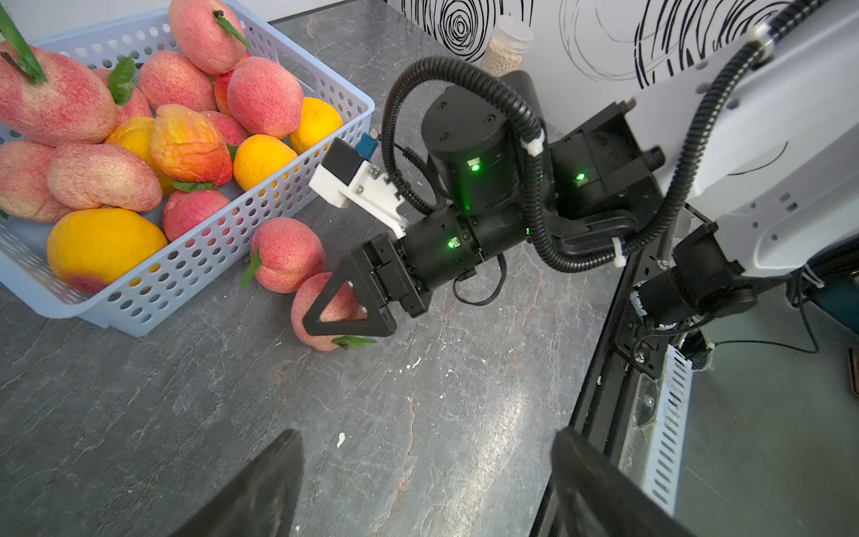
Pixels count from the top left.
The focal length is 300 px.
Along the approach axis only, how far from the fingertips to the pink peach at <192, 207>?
205 mm
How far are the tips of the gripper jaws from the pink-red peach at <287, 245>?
237 mm
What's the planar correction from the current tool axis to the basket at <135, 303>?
left 231 mm, then down 41 mm
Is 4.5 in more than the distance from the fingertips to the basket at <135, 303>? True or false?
false
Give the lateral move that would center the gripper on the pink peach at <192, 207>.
left 212 mm
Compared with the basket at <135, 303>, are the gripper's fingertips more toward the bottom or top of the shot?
bottom
